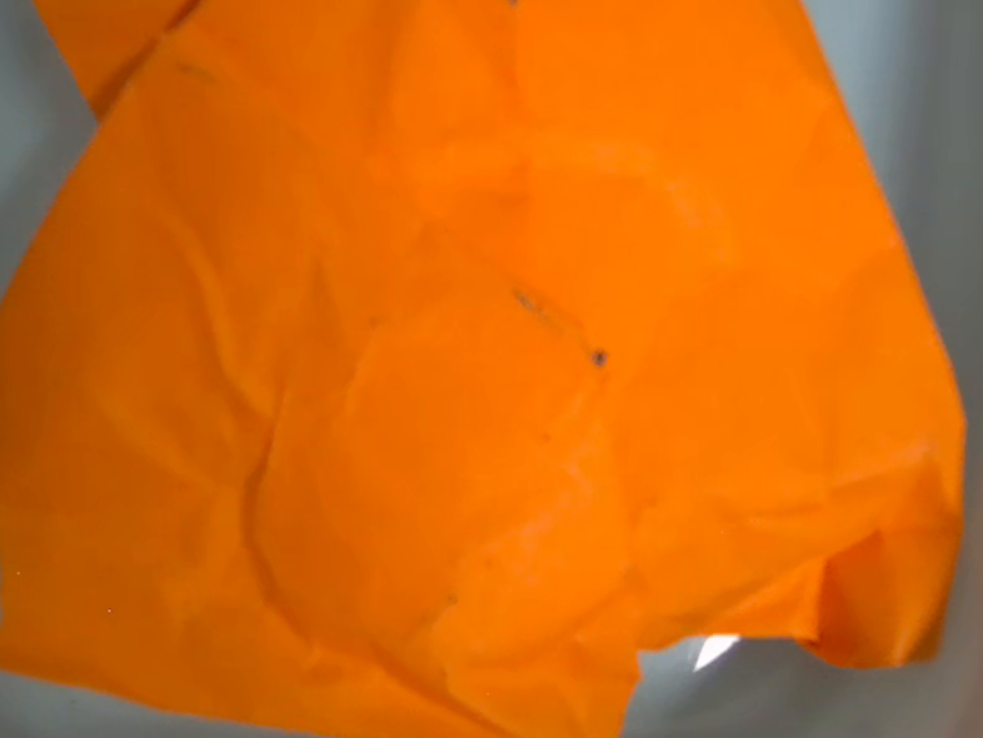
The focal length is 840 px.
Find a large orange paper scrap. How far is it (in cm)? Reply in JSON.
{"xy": [462, 389], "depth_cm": 6.9}
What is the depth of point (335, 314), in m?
0.07
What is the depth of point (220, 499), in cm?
7.1
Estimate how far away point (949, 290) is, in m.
0.09
